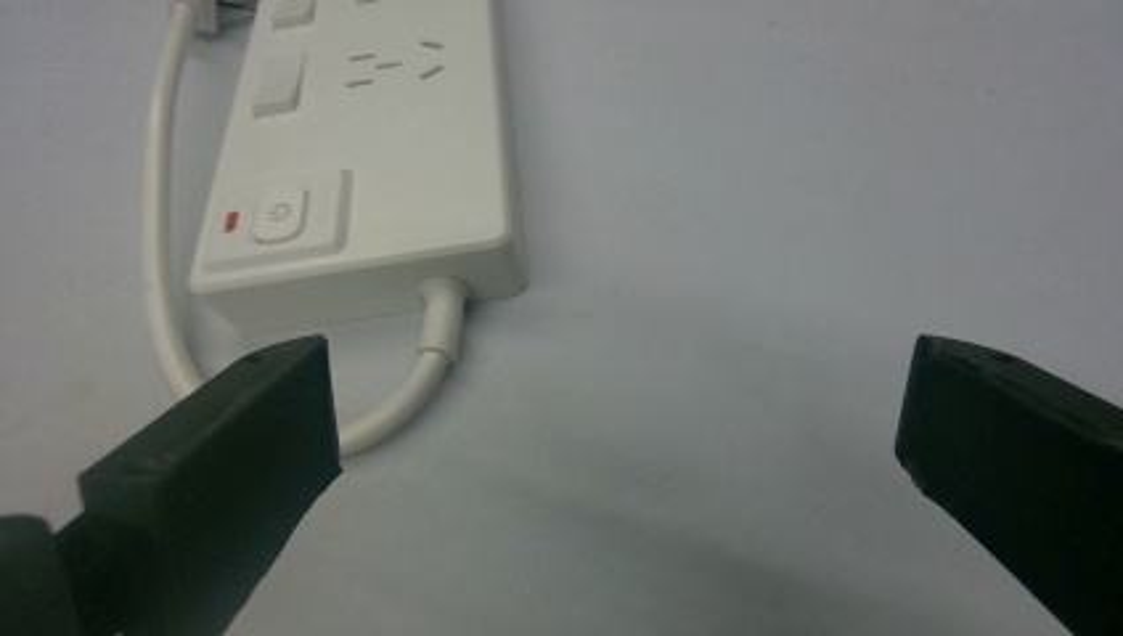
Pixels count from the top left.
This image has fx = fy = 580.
**Question:** what move in the camera's directions, left/right, up/down and forward/back, gets the power strip @ 361,208 to where the power button @ 282,205 is? [inches] Count left and down and forward as positive.
**Answer:** (+0.8, +0.0, +0.0)

**Question:** Is the power button wider than 1 in across? Write 1 for yes and 0 for no.
**Answer:** 0

